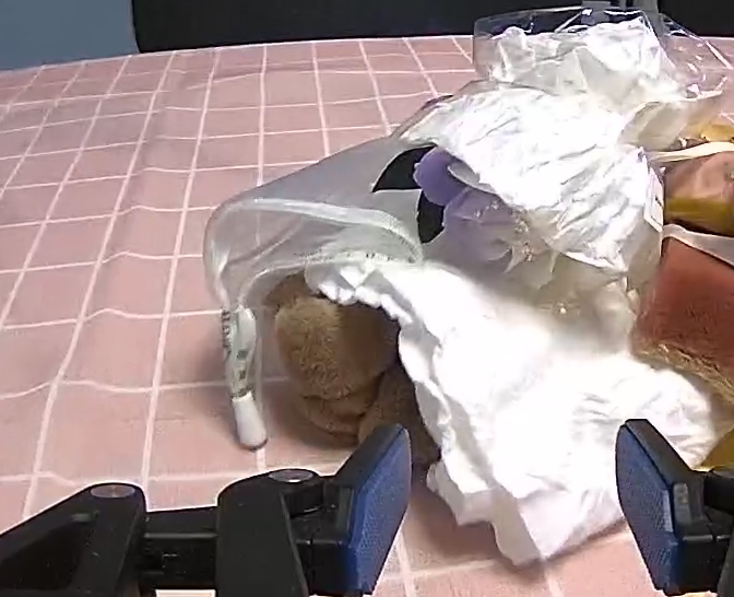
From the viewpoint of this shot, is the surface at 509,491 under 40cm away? Yes.
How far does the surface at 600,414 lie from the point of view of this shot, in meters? 0.230
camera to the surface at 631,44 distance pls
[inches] 10.2
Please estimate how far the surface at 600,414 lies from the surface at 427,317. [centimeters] 5.9
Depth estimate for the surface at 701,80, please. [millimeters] 268
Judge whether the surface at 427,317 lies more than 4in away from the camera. Yes.
